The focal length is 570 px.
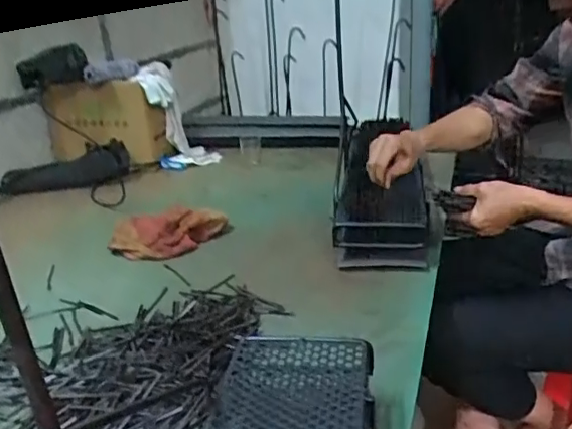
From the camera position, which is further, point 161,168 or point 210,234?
point 161,168

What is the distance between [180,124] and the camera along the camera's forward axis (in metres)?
1.60

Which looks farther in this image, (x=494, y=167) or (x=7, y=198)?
(x=494, y=167)

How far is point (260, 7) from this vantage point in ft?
7.76

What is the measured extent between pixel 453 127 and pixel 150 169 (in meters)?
0.89

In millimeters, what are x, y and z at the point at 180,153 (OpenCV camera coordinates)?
(-306, -177, 1643)

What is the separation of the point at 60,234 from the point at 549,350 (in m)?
1.02

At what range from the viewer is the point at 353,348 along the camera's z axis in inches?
23.65

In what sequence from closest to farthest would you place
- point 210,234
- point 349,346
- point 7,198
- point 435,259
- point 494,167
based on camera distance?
point 349,346 → point 435,259 → point 210,234 → point 7,198 → point 494,167

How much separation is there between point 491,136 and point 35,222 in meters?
1.03

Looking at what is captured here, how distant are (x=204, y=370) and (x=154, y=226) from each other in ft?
1.65

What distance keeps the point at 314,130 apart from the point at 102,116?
609 millimetres

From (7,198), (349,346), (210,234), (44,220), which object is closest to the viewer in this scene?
(349,346)

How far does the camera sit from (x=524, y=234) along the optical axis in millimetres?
1039

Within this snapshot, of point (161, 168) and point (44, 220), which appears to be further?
point (161, 168)

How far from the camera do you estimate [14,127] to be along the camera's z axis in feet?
5.14

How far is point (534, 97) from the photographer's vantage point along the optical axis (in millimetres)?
959

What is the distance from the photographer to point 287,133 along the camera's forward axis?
1.72m

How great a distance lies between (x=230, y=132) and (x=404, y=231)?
886 millimetres

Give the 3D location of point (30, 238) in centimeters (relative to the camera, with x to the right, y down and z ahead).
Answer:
(-59.1, 5.5, 130.8)

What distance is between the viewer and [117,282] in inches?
39.22

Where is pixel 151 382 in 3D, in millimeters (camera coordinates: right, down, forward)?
(-160, 199, 671)

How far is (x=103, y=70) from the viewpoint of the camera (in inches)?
57.98
